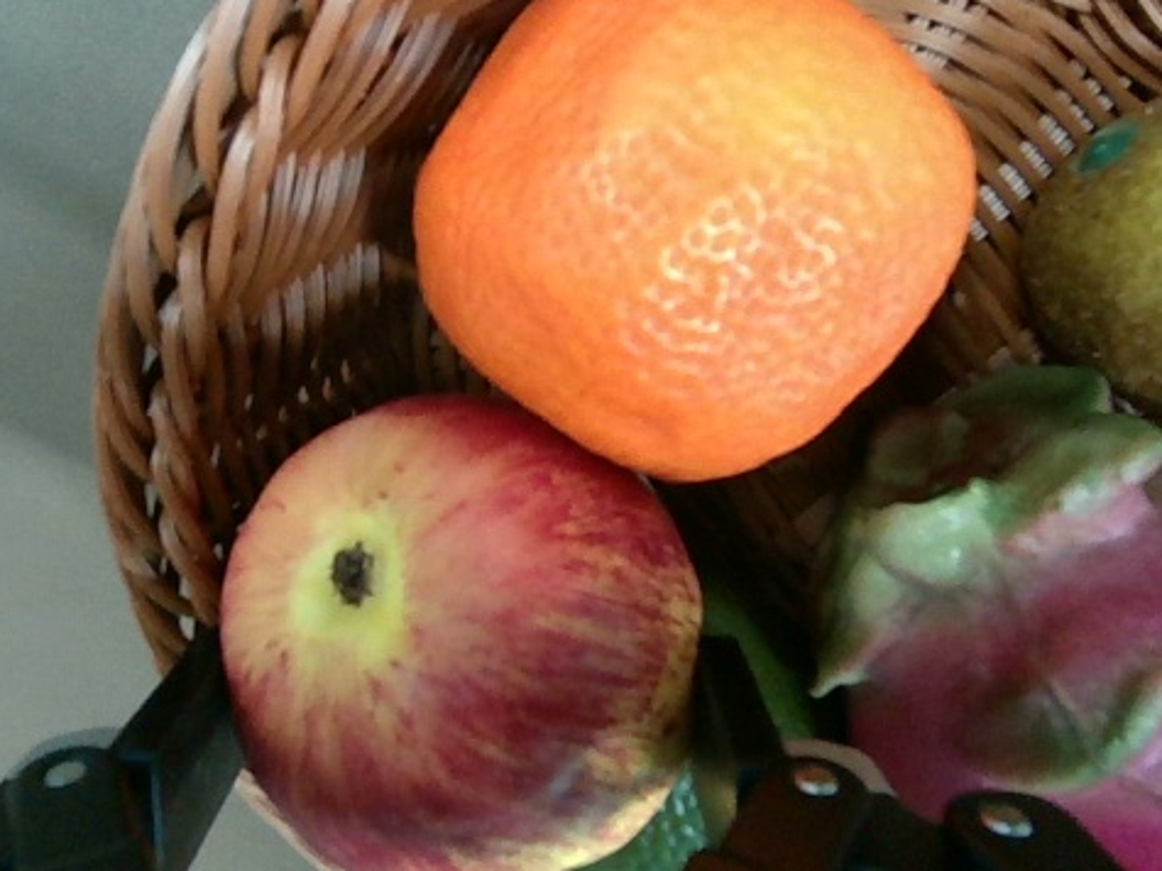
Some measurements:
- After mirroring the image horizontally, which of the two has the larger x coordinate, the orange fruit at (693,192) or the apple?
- The apple
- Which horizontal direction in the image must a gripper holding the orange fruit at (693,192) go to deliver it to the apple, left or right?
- Left
